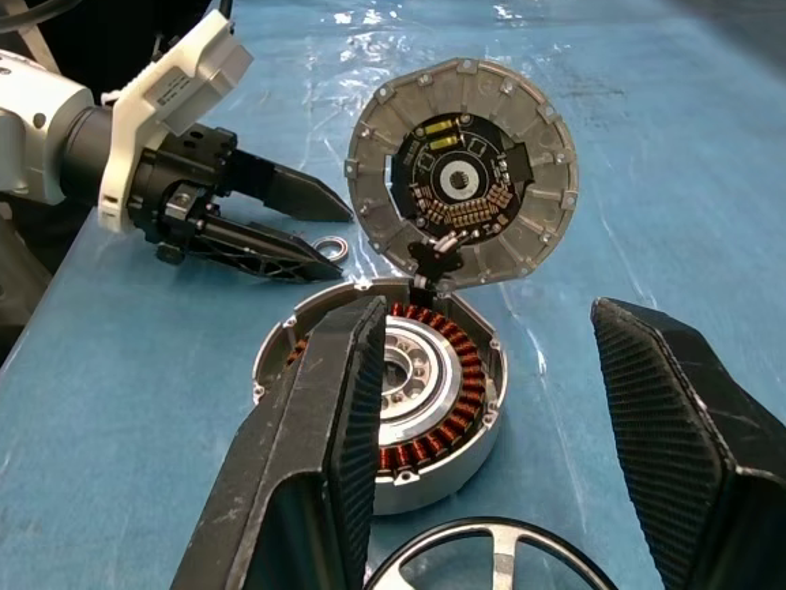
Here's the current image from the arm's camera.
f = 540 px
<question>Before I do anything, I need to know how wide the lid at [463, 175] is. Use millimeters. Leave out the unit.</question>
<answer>91</answer>
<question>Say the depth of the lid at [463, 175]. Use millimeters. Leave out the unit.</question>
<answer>215</answer>
